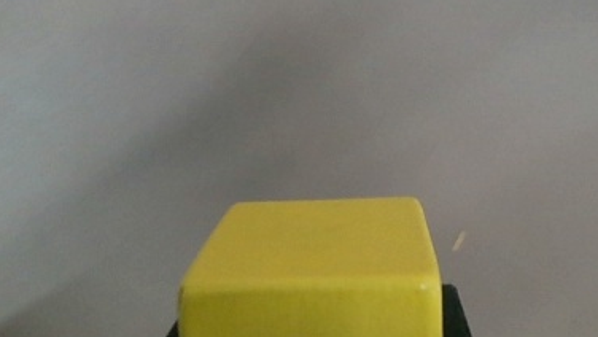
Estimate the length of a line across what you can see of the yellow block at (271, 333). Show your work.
True size ≈ 4.9 cm
Opposite edges: (180, 333), (441, 333)
Size in the image = 441 - 180 = 261 px
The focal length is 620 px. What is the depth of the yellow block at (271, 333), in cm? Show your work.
Depth = focal length · true size / size in the image = 620 · 4.9 / 261 = 11.6 cm
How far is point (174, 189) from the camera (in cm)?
33.2
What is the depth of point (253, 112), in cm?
31.9
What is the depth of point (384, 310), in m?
0.114
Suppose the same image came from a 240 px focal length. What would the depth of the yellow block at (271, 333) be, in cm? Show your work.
Depth = focal length · true size / size in the image = 240 · 4.9 / 261 = 4.5 cm
